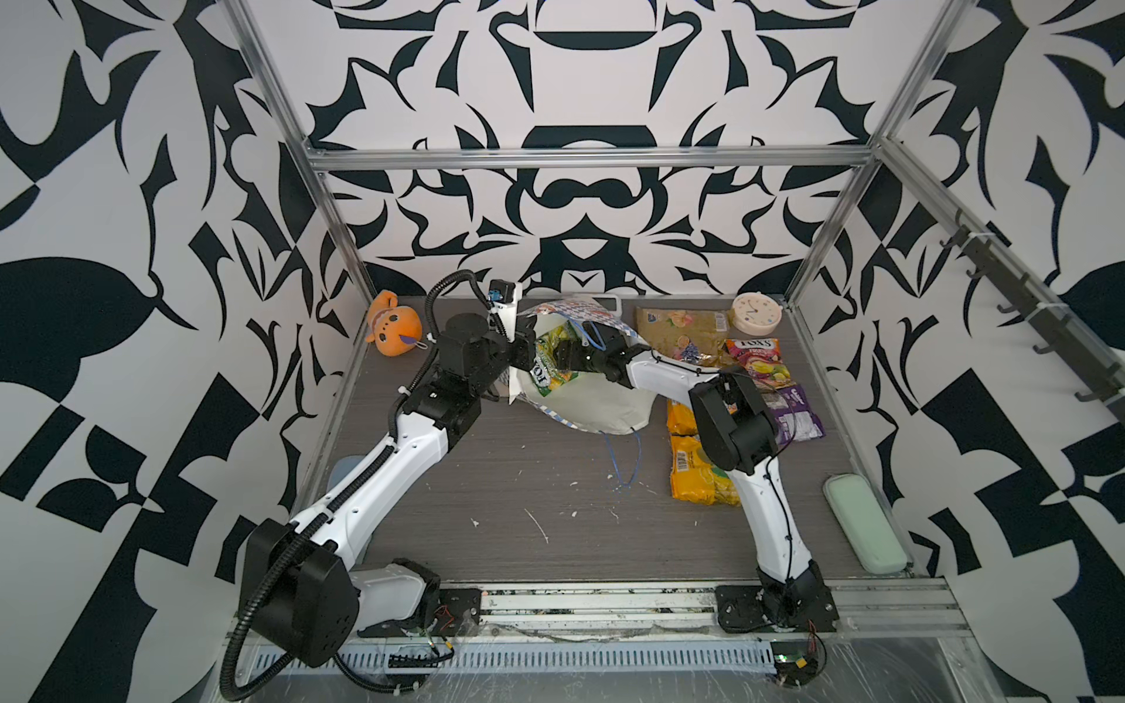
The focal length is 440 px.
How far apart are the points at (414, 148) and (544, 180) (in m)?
0.289
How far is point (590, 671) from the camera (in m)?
0.706
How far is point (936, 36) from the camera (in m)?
0.772
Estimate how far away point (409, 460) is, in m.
0.511
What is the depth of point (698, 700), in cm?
67.9
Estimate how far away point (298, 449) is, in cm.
94.9
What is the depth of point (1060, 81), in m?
0.606
